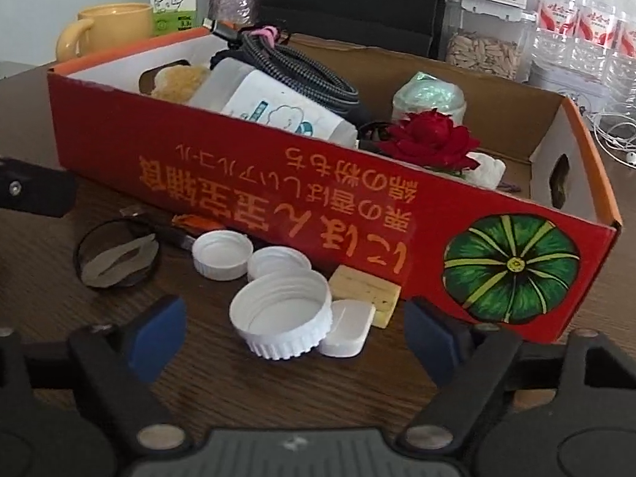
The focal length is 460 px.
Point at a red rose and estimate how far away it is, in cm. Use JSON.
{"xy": [426, 138], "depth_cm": 25.8}
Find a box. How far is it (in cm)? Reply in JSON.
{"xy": [488, 255], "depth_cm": 17.9}
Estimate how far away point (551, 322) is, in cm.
17.9
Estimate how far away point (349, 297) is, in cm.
19.5
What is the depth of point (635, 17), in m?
0.476
